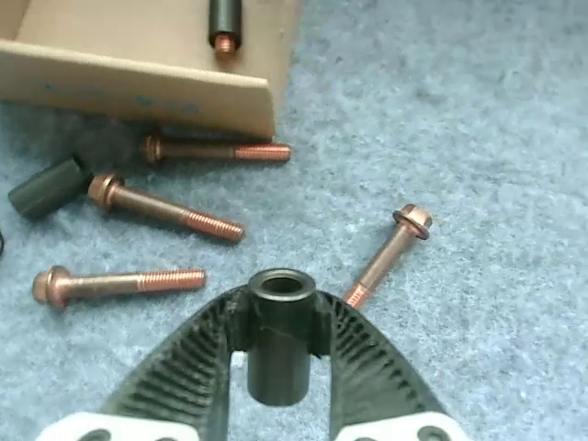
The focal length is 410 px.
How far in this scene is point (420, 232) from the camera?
0.20 m

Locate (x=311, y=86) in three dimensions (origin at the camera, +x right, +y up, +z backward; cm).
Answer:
(0.4, 7.3, -22.5)

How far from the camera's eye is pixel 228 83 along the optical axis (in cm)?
16.8

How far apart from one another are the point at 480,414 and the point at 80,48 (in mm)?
275

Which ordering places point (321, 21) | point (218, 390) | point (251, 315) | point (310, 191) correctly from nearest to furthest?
point (218, 390) → point (251, 315) → point (310, 191) → point (321, 21)

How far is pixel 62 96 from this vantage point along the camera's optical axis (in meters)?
0.20

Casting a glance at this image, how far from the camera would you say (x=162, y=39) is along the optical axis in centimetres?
22.7

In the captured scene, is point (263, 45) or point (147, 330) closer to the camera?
point (147, 330)

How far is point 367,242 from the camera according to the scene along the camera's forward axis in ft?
0.68

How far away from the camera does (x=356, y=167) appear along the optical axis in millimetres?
215

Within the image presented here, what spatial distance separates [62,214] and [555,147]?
10.09 inches

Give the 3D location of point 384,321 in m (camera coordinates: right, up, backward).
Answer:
(0.038, -0.048, -0.199)

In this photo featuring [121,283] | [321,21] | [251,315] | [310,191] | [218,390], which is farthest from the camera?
[321,21]

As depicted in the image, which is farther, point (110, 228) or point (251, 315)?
point (110, 228)

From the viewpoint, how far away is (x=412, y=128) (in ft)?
0.72

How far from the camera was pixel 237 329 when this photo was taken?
0.11 metres

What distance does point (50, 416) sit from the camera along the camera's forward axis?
0.19 metres

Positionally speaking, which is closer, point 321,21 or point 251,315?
point 251,315

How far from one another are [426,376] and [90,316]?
16.1cm

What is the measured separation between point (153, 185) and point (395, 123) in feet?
0.43

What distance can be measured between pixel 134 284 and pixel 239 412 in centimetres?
7.6

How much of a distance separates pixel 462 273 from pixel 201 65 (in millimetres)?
174

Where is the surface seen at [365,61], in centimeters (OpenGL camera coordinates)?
(3.3, 8.8, -22.9)
